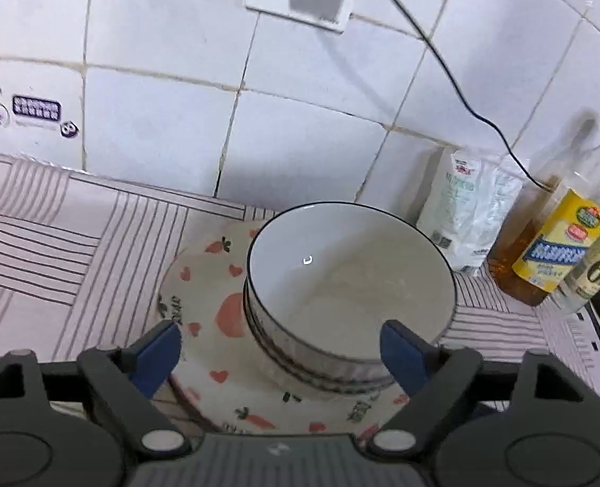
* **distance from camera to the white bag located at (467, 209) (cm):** 41.1
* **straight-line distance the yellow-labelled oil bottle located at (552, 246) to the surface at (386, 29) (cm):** 32.5
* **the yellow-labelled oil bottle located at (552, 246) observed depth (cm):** 42.5
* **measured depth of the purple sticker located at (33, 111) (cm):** 33.6
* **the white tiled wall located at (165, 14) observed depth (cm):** 29.5
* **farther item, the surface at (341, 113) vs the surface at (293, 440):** surface at (341, 113)
